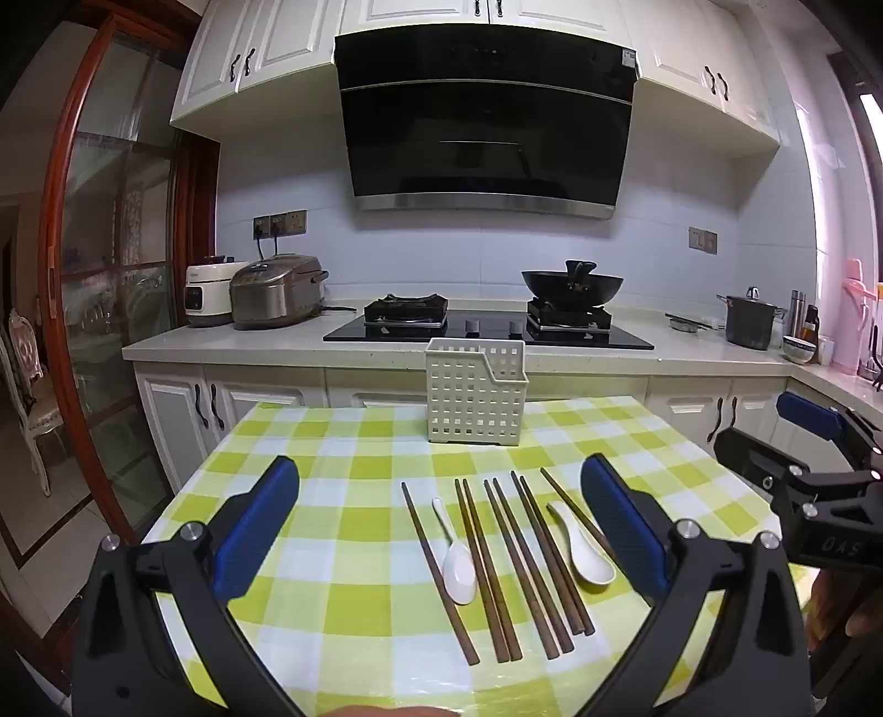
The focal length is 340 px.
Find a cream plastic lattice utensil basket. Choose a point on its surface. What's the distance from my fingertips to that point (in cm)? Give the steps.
Where the fingertips would meet: at (439, 452), depth: about 13.1 cm
Cream plastic lattice utensil basket: at (476, 381), depth: about 48.0 cm
Forward = object depth - fingertip depth = 48.0 - 13.1 = 34.9 cm
Right of the fingertips: about 5.1 cm
Down from the fingertips: about -0.9 cm
Straight-line distance = sqrt(forward^2 + right^2 + down^2) = sqrt(34.9^2 + 5.1^2 + (-0.9)^2) = 35.3 cm
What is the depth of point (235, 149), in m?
1.094
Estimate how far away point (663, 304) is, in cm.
117.1
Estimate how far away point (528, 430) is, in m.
0.557
